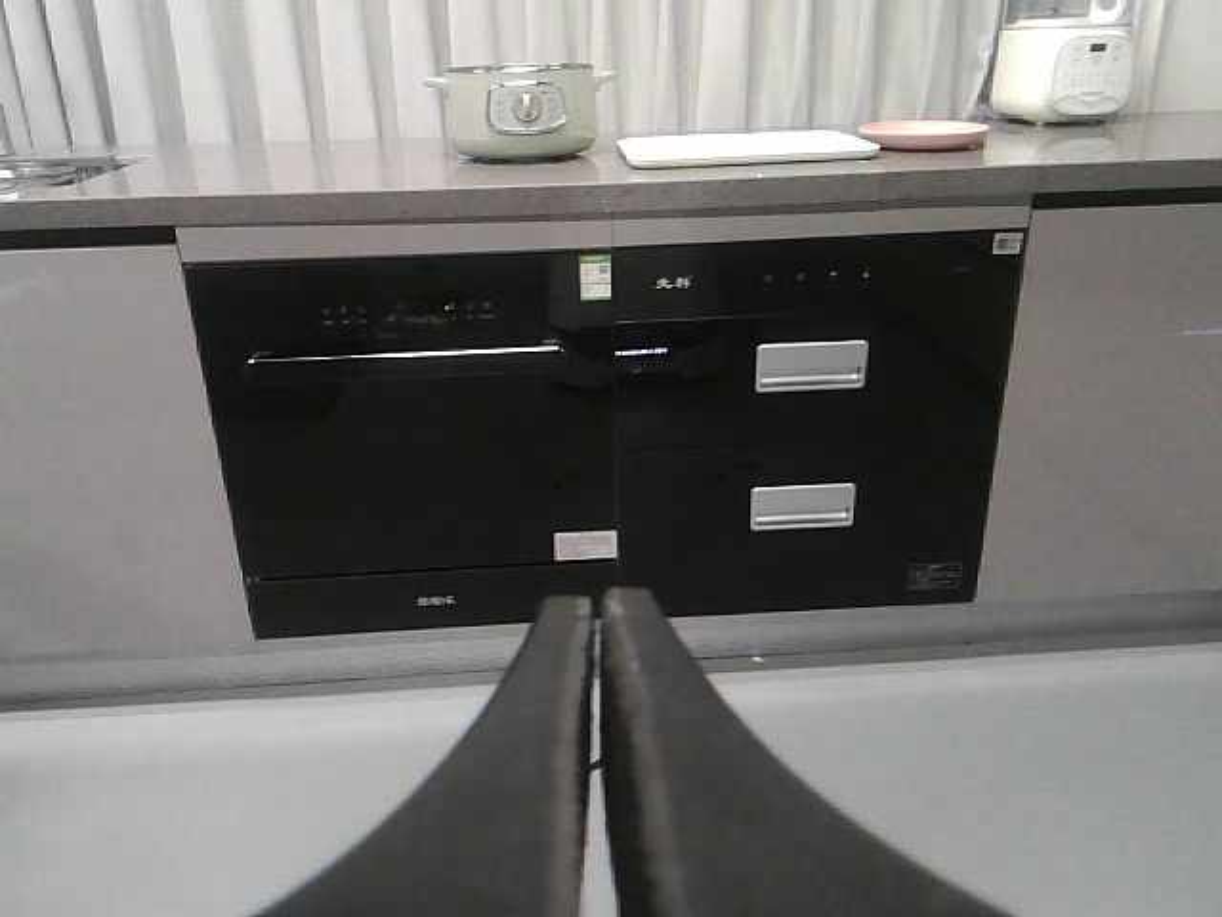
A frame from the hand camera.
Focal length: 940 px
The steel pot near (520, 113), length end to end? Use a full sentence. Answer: The actual length of the steel pot near (520, 113) is close to 24 centimetres.
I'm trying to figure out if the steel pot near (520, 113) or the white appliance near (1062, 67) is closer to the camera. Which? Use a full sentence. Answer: When the steel pot near (520, 113) and the white appliance near (1062, 67) are compared by distance to the camera, the closer is the steel pot.
